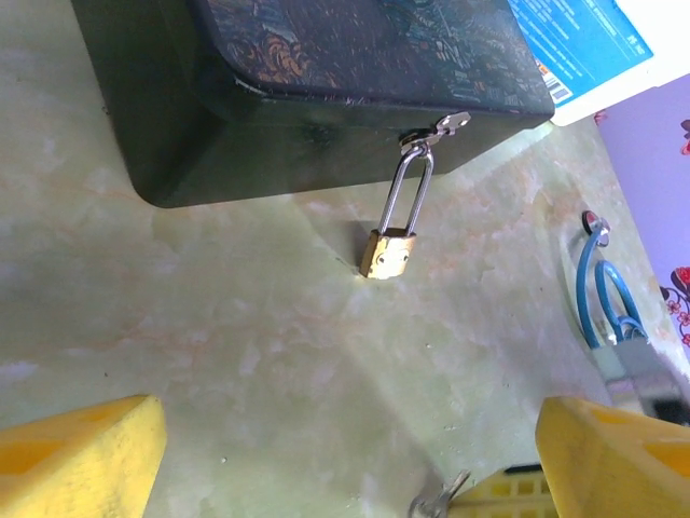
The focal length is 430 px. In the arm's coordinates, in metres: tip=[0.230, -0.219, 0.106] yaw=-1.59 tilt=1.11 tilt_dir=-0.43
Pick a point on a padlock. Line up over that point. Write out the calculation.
Padlock: pixel (388, 250)
Spot straight below the gripper: (198, 419)
Error right in the image ≈ 0.080 m
Error up in the image ≈ 0.090 m
Image right, in the arm's axes = (cos(yaw), sin(yaw)) = (cos(-1.59), sin(-1.59)) = (-0.019, -1.000)
Image up, in the arm's axes = (-sin(yaw), cos(yaw)) = (1.000, -0.019)
Move = error right × image right + error up × image up = 0.080 × (-0.019, -1.000) + 0.090 × (1.000, -0.019) = (0.088, -0.082) m
New position = tip + move = (0.230, -0.219) + (0.088, -0.082) = (0.318, -0.301) m
Distance to move = √(0.088² + (-0.082)²) = 0.120 m
Already lined up (within 0.02 m)? 0.120 ≥ 0.02, so no
